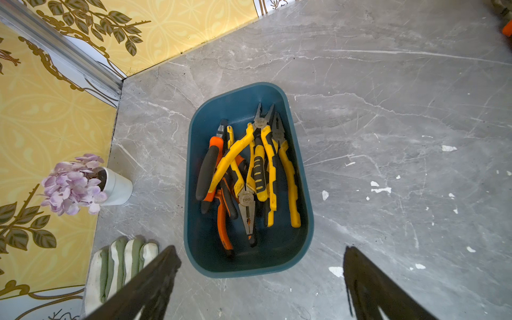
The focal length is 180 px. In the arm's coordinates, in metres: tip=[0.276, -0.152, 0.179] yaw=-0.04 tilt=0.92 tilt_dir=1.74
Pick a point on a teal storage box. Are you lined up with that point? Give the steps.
Teal storage box: pixel (250, 272)
Where the gripper would land if lowered vertically: (290, 246)
Gap right in the image: about -0.038 m
Gap up in the image: about -0.023 m
Image right, in the arm's axes = (cos(yaw), sin(yaw)) = (cos(-0.04), sin(-0.04)) = (0.999, -0.040)
Image up, in the arm's axes = (-sin(yaw), cos(yaw)) = (0.040, 0.999)
Move = gap right * image right + gap up * image up = -0.038 * (0.999, -0.040) + (-0.023) * (0.040, 0.999) = (-0.039, -0.021) m
New position = tip + move = (0.276, -0.152) + (-0.039, -0.021) = (0.237, -0.173) m
Distance to move = sqrt((-0.039)^2 + (-0.021)^2) = 0.044 m
Lined up (within 0.02 m)? 0.044 >= 0.02, so no
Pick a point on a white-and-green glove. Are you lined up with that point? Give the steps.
White-and-green glove: pixel (122, 266)
Where the gripper would land if lowered vertically: (290, 246)
Gap right in the image: about -0.288 m
Gap up in the image: about -0.030 m
Image right, in the arm's axes = (cos(yaw), sin(yaw)) = (cos(-0.04), sin(-0.04)) = (0.999, -0.040)
Image up, in the arm's axes = (-sin(yaw), cos(yaw)) = (0.040, 0.999)
Move = gap right * image right + gap up * image up = -0.288 * (0.999, -0.040) + (-0.030) * (0.040, 0.999) = (-0.289, -0.018) m
New position = tip + move = (0.276, -0.152) + (-0.289, -0.018) = (-0.013, -0.170) m
Distance to move = sqrt((-0.289)^2 + (-0.018)^2) = 0.290 m
Lined up (within 0.02 m)? 0.290 >= 0.02, so no
